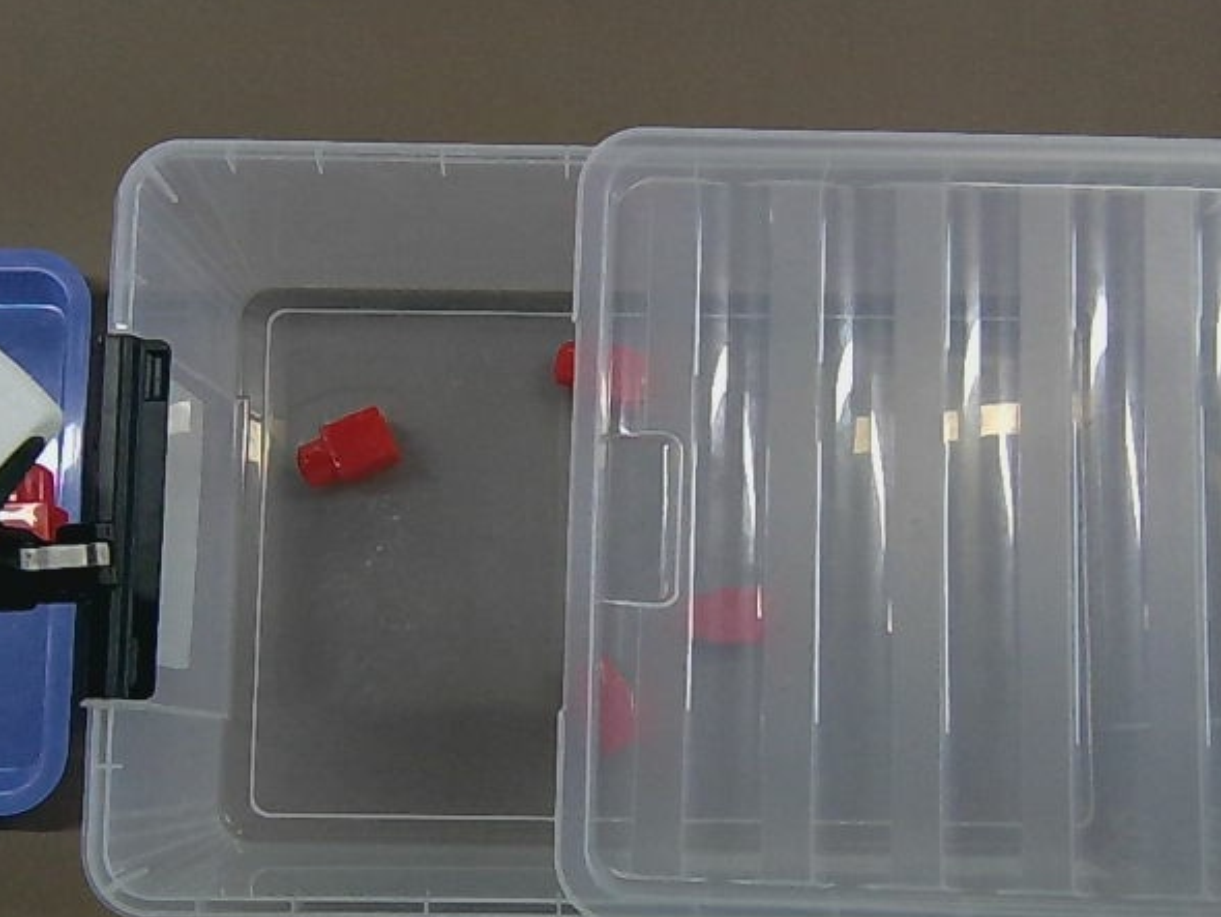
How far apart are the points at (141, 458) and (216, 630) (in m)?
0.18
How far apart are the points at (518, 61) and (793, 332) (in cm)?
31.5
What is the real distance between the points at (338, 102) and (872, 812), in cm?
54.4
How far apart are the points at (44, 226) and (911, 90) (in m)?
0.55
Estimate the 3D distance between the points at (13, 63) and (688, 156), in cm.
45.9
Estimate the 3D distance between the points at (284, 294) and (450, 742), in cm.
29.4
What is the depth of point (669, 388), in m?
0.69
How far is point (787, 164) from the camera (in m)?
0.70
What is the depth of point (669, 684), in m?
0.67
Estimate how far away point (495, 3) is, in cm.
89.4
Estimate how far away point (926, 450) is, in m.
0.69
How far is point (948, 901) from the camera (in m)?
0.66
